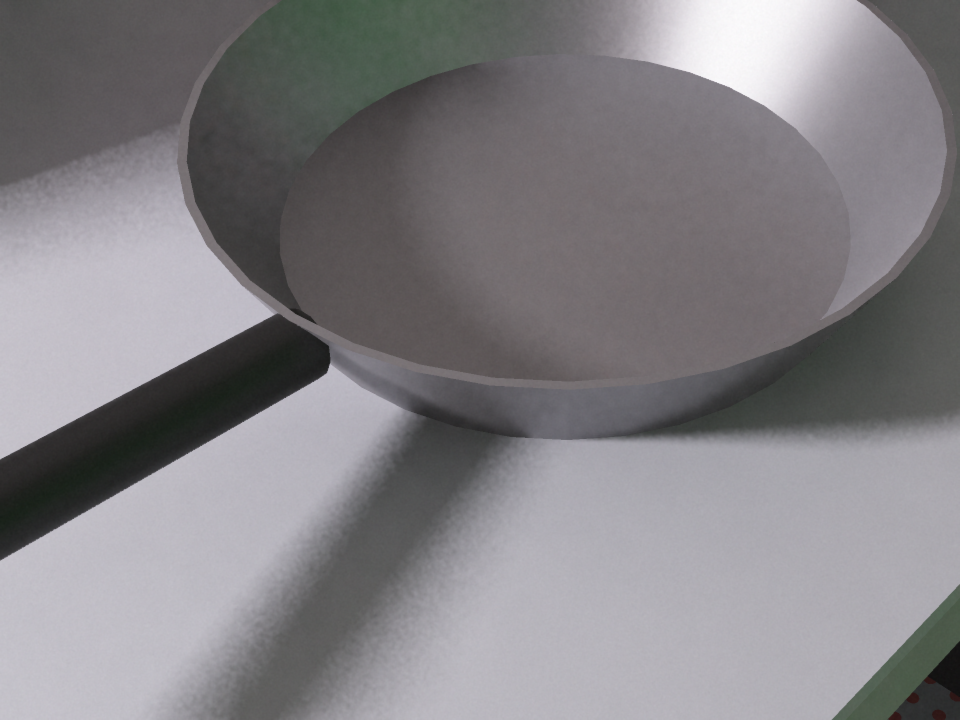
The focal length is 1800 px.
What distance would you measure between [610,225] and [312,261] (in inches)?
3.83

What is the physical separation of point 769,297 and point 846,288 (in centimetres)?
2.4

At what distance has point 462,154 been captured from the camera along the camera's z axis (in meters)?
0.61

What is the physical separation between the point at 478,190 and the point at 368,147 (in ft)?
0.15

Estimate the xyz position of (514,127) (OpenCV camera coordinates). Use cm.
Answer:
(1.2, -8.1, 62.4)

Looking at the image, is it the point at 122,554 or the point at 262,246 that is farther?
the point at 262,246

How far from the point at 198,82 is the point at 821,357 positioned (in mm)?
216

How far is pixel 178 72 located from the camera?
0.66 meters

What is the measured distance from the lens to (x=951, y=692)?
135.2cm

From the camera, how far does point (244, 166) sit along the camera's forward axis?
1.913ft

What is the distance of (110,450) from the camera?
45.0cm

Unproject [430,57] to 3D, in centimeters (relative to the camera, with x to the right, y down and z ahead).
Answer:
(-1.8, -10.9, 64.6)

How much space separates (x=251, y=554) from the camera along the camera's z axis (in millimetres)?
495

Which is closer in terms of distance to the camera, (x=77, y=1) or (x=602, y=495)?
(x=602, y=495)

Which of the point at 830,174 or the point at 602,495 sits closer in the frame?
the point at 602,495

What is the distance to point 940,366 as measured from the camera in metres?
0.54

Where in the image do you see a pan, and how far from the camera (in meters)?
(526, 217), 0.589 meters

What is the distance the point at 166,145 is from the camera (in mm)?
629
